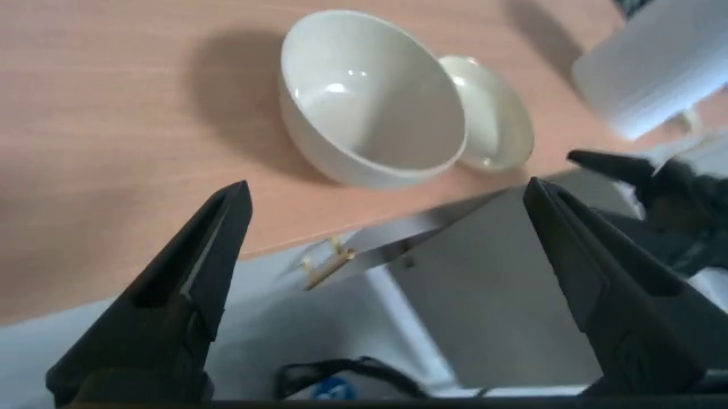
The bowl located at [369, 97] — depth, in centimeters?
about 30.9 cm
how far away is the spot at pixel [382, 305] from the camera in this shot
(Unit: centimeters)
about 115.1 cm
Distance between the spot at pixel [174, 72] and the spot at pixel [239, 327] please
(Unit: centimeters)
about 80.2 cm
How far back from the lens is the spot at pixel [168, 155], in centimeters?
about 22.7 cm
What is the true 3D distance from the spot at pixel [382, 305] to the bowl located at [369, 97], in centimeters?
about 93.0 cm
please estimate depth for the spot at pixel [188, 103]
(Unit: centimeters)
about 24.9 cm
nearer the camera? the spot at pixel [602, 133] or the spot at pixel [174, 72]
the spot at pixel [174, 72]
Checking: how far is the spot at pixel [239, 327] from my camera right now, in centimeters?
about 93.1 cm
